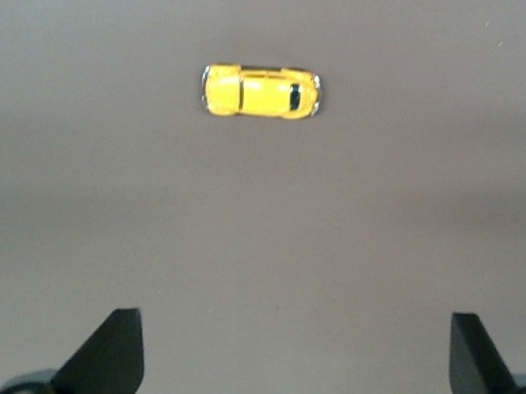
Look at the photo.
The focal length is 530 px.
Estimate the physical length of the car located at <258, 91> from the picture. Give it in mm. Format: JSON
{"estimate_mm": 109}

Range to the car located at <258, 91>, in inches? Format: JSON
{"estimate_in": 18.7}

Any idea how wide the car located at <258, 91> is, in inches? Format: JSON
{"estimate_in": 1.7}

